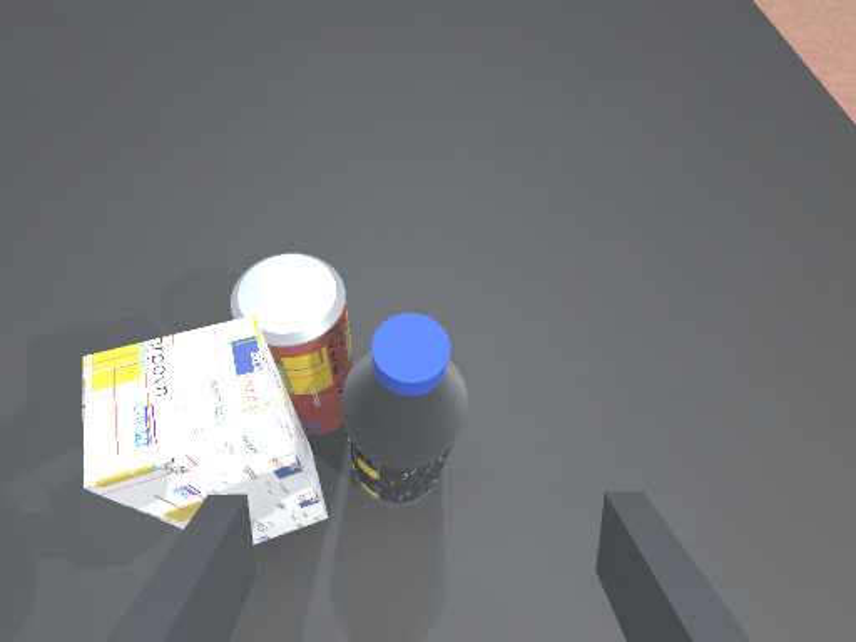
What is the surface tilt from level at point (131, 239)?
about 0°
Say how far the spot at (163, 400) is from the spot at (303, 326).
about 7.2 cm
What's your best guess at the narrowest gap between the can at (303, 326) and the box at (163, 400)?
about 1.0 cm
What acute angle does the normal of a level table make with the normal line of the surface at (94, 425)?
about 1°
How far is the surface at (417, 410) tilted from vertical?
about 27°
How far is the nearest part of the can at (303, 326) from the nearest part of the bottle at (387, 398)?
about 1.5 cm
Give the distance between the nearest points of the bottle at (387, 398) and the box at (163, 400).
about 2.3 cm
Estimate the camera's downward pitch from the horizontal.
about 58°
